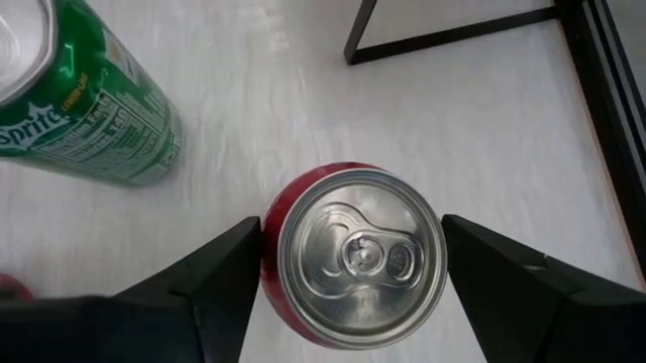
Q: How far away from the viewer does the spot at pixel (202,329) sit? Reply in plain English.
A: Roughly 6.4 cm.
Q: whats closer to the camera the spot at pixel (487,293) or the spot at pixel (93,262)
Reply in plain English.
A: It looks like the spot at pixel (487,293) is nearer.
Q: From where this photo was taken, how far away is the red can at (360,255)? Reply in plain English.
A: Roughly 9.4 cm.
